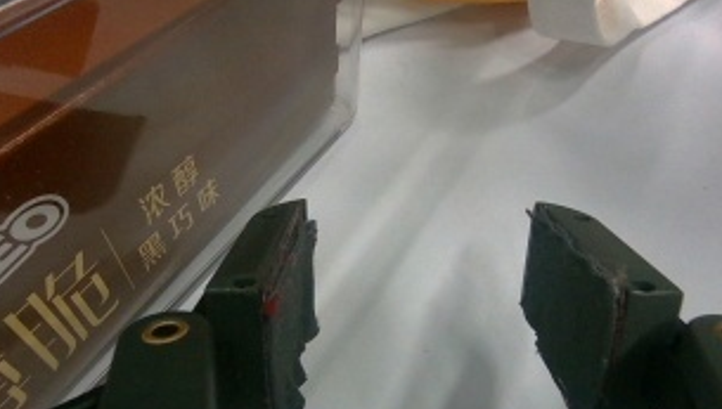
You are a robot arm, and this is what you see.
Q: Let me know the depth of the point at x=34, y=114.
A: 7.5 cm.
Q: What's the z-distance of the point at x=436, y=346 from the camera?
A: 12.1 cm.
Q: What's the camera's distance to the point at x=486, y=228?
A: 14.5 cm.
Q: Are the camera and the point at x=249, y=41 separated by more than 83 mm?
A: Yep.
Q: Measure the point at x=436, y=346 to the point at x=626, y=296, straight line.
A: 6.0 cm.
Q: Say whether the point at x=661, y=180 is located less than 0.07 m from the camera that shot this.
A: Nope.
